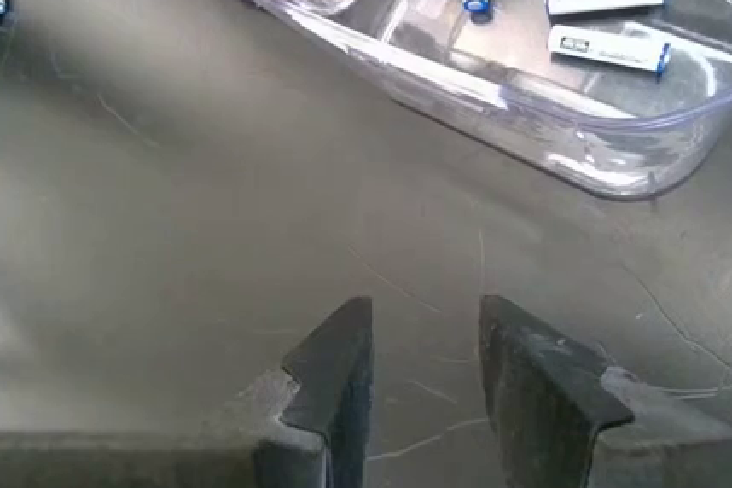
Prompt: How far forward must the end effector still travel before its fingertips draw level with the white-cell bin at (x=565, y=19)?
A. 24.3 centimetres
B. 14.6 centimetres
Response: B. 14.6 centimetres

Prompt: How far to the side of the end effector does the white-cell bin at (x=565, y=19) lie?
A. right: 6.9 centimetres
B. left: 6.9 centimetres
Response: A. right: 6.9 centimetres

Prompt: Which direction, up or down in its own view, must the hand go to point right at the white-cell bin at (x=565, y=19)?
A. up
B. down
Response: A. up

